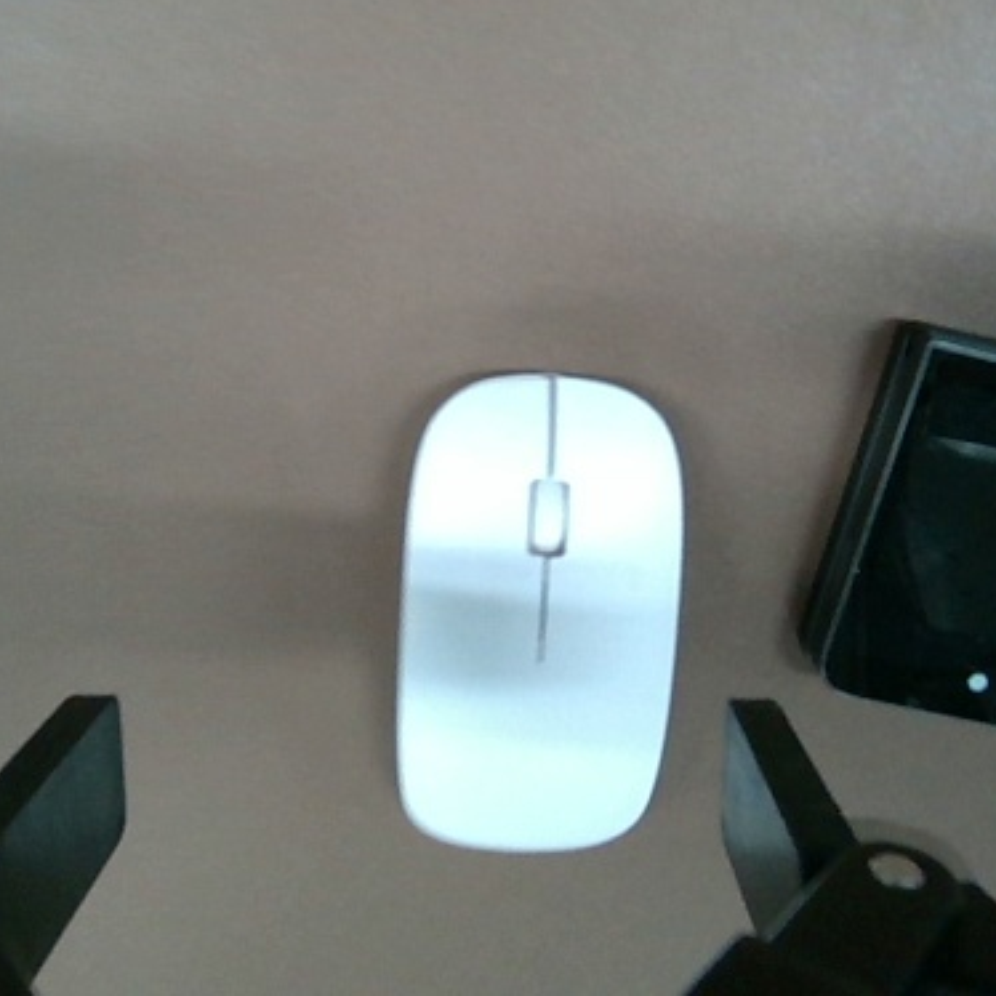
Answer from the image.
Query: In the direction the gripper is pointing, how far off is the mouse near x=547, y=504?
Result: roughly 4.7 cm
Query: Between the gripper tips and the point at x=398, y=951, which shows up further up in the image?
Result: the gripper tips
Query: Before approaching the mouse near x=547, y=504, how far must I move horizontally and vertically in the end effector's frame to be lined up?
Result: 2.2 cm to the right, 3.1 cm up
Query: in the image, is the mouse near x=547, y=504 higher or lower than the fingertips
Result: higher
